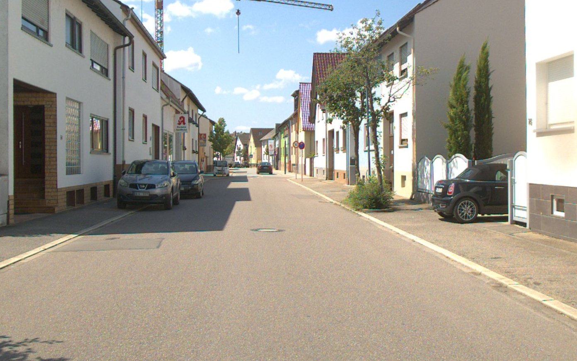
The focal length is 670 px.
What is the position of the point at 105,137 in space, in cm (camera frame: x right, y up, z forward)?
(-719, 163, 2625)

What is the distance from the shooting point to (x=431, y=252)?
11747 mm

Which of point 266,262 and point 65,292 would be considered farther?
point 266,262

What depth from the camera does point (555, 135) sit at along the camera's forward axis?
13.0m

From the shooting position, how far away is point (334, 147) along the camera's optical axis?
4783 cm

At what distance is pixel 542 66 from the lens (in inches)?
542

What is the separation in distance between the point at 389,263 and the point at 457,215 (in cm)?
736

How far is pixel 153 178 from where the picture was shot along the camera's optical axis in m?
22.1

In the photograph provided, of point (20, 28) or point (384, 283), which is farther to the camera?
point (20, 28)

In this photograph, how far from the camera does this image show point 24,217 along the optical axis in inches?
689

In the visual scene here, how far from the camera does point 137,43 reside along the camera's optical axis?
3099cm

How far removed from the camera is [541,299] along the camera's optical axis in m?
7.77

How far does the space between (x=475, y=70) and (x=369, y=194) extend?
25.5ft

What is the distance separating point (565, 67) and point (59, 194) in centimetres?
1379

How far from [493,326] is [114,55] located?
76.2ft

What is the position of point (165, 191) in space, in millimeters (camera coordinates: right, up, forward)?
(-4016, -362, 21927)

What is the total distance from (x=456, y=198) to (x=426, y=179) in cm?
762

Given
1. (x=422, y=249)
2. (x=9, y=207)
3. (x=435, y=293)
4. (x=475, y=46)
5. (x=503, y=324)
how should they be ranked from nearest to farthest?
(x=503, y=324)
(x=435, y=293)
(x=422, y=249)
(x=9, y=207)
(x=475, y=46)

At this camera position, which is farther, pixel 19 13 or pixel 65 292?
pixel 19 13

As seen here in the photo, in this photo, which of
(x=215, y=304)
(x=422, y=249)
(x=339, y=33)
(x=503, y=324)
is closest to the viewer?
(x=503, y=324)

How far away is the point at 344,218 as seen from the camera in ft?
60.2

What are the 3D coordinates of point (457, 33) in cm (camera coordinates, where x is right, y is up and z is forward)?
(648, 537, 2565)

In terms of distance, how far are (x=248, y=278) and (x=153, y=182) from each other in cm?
1358
